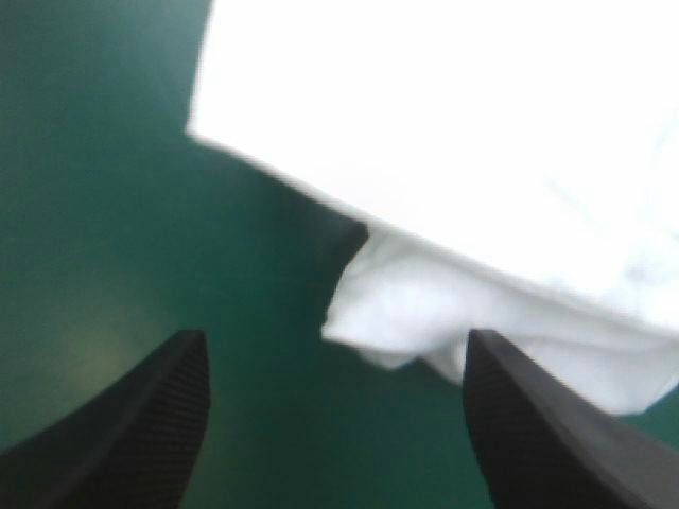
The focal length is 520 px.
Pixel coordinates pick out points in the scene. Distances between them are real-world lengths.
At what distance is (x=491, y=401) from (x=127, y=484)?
65mm

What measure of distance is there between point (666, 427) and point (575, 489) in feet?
0.478

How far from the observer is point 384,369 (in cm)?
17.6

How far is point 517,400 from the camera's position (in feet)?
0.298

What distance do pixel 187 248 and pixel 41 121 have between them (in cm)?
5.8

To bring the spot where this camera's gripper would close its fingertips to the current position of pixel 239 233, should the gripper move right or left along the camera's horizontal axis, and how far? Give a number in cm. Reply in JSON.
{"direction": "left", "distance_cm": 3.2}

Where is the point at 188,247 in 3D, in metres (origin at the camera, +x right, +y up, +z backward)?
(-0.047, -0.006, -0.168)

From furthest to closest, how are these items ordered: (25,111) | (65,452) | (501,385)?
(25,111)
(501,385)
(65,452)

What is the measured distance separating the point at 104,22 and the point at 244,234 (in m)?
0.076

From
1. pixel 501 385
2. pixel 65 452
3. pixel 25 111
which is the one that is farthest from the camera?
pixel 25 111

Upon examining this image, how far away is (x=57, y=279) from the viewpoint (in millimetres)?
167

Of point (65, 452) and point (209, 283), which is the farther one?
point (209, 283)

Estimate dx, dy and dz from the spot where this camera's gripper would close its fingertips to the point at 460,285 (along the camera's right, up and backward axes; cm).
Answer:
(3.0, 1.7, -1.2)

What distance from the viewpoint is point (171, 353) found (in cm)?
10.1

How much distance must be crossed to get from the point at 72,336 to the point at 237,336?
2.02 inches

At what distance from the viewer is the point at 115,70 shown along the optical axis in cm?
16.1

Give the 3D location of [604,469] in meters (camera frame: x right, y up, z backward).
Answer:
(0.034, -0.030, -0.067)

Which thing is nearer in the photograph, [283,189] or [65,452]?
[65,452]

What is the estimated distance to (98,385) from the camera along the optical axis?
171 mm

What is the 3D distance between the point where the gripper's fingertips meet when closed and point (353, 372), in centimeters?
5.8

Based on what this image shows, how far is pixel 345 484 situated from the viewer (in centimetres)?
18.0

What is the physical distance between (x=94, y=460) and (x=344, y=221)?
0.367 feet

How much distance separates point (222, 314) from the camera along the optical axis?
0.561 ft

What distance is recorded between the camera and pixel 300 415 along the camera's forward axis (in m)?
0.176

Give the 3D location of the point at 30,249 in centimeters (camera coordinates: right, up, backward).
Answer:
(-9.5, -0.7, -16.5)

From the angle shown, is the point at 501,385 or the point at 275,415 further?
the point at 275,415

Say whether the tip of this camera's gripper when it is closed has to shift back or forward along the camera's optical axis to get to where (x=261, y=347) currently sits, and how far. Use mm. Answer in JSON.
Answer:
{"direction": "forward", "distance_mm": 53}
